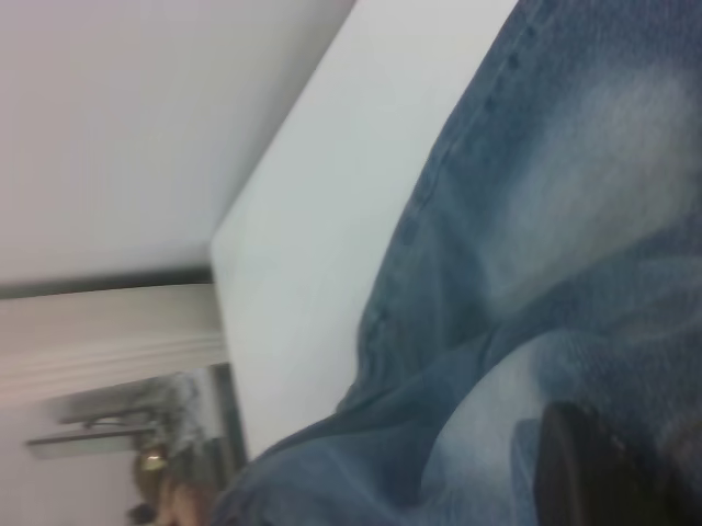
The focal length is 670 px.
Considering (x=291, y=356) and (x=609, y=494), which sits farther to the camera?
(x=291, y=356)

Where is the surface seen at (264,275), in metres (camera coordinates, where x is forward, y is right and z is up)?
(0.827, -0.099, -0.008)

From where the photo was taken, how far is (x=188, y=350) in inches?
43.53

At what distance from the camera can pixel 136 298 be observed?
1079mm

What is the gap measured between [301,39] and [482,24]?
0.257 meters

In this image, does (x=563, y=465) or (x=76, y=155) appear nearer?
(x=563, y=465)

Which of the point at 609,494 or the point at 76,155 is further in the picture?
the point at 76,155

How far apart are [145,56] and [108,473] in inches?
92.51

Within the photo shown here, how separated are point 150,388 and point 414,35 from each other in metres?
1.896

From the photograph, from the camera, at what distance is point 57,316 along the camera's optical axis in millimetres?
1006

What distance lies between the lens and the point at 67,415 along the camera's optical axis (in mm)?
2032

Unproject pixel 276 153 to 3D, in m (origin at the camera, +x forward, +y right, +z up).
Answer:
(0.736, -0.075, 0.127)

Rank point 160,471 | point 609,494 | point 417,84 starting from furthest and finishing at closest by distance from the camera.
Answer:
point 160,471
point 417,84
point 609,494

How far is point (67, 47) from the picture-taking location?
0.549 m

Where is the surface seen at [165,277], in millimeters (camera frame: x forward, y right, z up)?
(1142, -307, -15)

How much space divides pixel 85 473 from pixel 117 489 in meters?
0.160

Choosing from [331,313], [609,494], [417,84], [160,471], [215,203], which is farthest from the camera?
[160,471]

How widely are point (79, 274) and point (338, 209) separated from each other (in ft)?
1.905

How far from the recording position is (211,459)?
5.788 ft

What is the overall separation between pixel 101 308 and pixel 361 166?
639 millimetres

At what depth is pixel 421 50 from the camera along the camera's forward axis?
1.517 ft

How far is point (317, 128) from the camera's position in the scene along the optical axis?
633mm

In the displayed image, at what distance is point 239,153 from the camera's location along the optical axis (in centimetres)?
79.4
